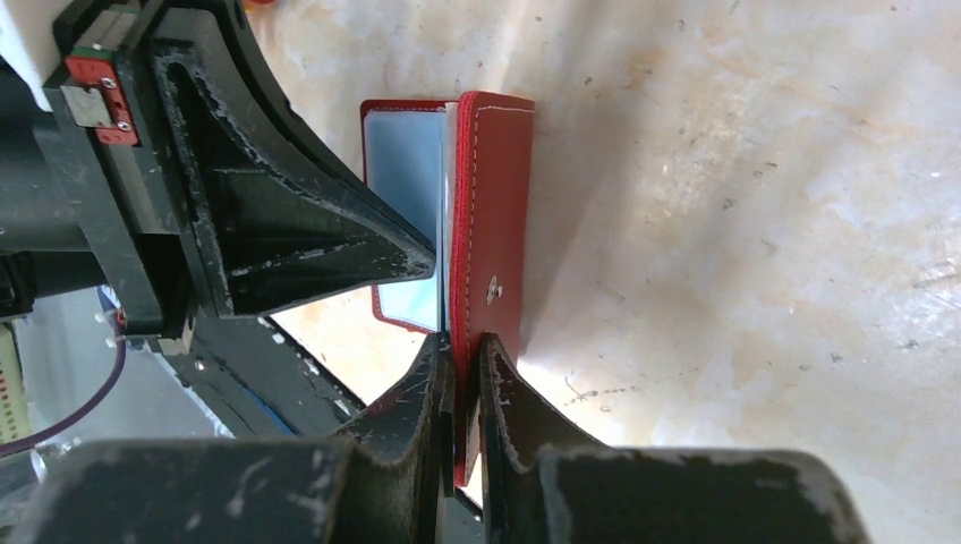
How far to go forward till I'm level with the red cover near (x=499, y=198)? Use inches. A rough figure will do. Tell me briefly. 1in along the approach axis.
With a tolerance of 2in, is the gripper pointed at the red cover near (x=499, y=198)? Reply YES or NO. YES
